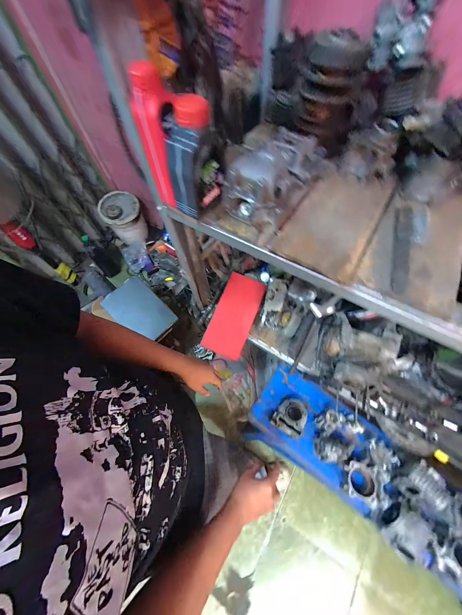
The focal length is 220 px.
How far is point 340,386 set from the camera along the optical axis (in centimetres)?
76.5

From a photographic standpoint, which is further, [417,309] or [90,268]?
[90,268]

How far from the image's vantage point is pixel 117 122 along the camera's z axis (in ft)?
1.557

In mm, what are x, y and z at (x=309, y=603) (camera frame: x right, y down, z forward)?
(328, 1242, 928)

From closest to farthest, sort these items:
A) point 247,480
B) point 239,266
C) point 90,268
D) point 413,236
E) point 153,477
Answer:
point 153,477 → point 413,236 → point 247,480 → point 239,266 → point 90,268

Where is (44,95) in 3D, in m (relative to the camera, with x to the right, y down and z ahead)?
(-1.066, -1.215, 1.264)

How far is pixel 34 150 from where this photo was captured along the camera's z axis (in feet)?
4.321

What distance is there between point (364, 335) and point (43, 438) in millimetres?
785

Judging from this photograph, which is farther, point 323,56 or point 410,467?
point 410,467

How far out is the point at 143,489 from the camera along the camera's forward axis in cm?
28.2

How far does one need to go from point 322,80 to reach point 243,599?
1778 millimetres

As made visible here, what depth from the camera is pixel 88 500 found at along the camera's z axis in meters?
0.207

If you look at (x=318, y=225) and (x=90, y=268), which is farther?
(x=90, y=268)

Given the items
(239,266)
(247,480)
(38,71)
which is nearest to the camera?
(247,480)

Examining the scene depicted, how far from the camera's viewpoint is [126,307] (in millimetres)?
1118

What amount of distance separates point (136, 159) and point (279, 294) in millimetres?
645

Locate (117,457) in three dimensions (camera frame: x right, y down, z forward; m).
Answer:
(-0.134, 0.178, 0.261)

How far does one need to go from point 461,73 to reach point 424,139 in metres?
0.298

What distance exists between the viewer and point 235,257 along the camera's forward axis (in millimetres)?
1029

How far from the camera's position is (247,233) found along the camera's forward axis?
0.490 m

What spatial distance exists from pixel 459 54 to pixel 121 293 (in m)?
1.358

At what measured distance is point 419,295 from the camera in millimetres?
393

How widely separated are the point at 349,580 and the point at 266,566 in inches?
13.80
